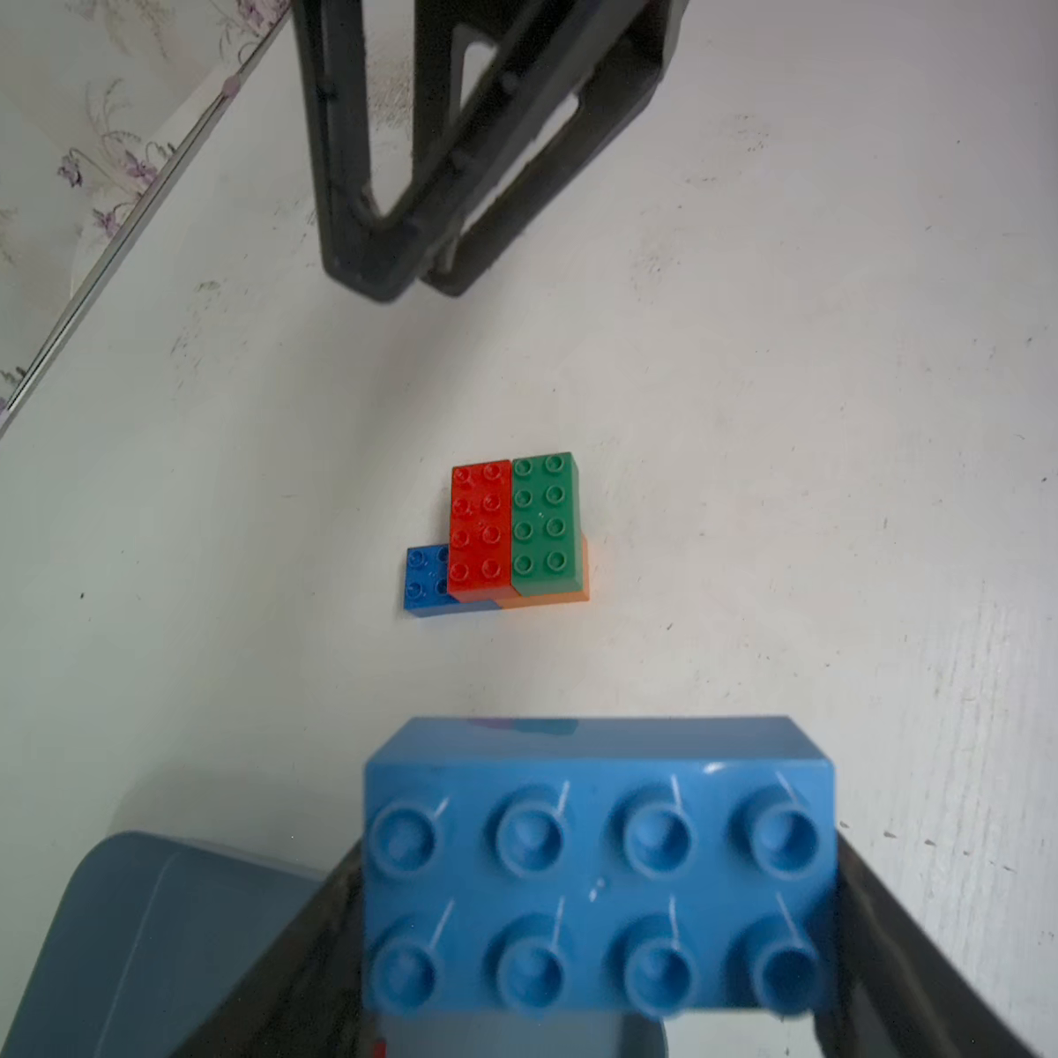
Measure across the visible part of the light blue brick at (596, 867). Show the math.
True size ≈ 6.1 cm
Edge pixels: (364, 868), (836, 867)
Apparent size = √((836 - 364)² + (868 - 867)²) = 472 px
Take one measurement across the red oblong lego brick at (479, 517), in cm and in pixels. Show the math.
True size ≈ 6.6 cm
Edge pixels: (477, 464), (483, 600)
Apparent size = √((483 - 477)² + (600 - 464)²) = 136 px
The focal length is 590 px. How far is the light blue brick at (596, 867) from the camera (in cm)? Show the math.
Distance from the camera = focal length · true size / apparent size = 590 · 6.1 / 472 = 7.6 cm
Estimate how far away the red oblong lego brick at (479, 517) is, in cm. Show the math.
Distance from the camera = focal length · true size / apparent size = 590 · 6.6 / 136 = 28.6 cm
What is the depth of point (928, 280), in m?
0.349
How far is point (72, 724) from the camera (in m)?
0.339
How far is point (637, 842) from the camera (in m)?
0.076
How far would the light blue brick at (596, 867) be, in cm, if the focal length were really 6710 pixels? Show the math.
Distance from the camera = focal length · true size / apparent size = 6710 · 6.1 / 472 = 86.7 cm
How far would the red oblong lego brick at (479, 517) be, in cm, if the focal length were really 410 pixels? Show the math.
Distance from the camera = focal length · true size / apparent size = 410 · 6.6 / 136 = 19.9 cm
